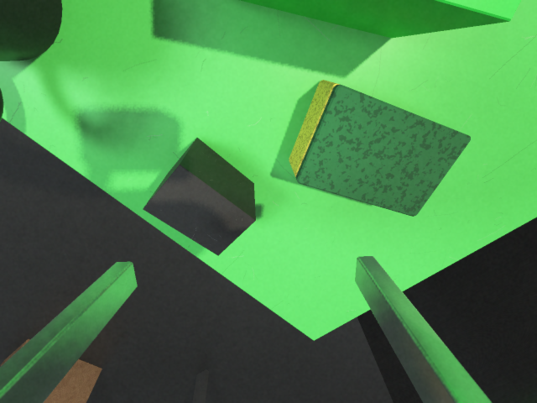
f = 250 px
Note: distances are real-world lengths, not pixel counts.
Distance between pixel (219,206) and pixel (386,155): 10.1 cm
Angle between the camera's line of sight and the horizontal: 60 degrees
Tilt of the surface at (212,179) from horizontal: 90 degrees
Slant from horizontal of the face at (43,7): 90 degrees
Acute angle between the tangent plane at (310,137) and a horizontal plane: 89 degrees
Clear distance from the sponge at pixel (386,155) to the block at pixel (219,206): 3.1 cm
